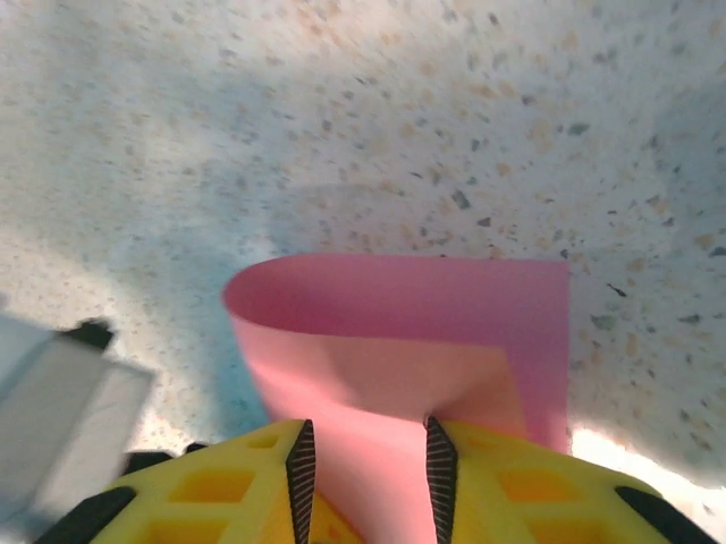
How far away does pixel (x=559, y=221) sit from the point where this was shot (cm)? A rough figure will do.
approx. 9cm
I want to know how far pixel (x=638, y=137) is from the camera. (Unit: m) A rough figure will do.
approx. 0.08m
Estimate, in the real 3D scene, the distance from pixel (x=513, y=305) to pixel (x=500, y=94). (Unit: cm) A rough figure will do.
approx. 5cm
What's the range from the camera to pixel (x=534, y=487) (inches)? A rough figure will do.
approx. 3in
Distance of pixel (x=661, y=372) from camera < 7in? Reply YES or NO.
YES
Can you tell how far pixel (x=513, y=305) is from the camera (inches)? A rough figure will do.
approx. 4in
